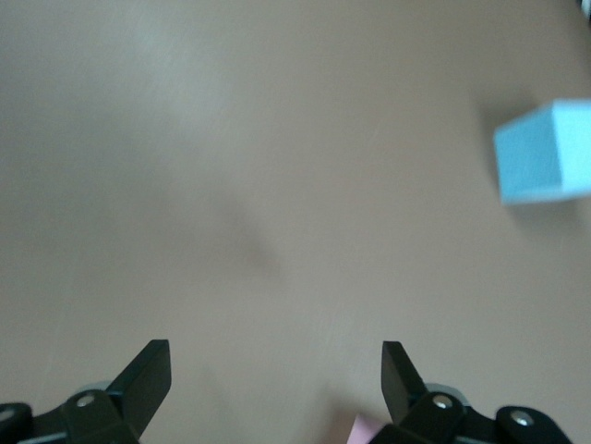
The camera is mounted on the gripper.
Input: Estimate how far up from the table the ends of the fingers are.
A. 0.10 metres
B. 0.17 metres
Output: A
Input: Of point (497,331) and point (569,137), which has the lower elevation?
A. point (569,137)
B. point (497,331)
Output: B
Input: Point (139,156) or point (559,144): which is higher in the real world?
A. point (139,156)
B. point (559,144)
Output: B
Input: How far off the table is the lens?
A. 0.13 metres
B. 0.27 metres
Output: B
